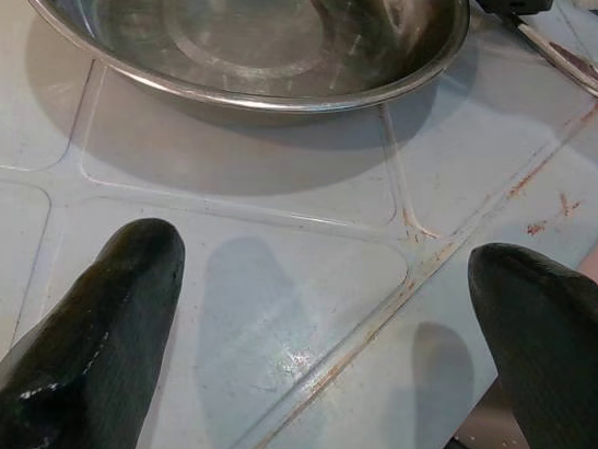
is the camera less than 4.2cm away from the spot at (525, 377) No.
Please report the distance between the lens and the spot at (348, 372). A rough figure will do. Approximately 11cm.
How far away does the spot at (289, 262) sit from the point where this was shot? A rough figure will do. The depth is 13cm.
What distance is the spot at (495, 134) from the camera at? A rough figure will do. About 17cm.
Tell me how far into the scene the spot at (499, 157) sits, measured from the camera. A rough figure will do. Approximately 16cm.
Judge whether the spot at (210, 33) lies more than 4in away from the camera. Yes.
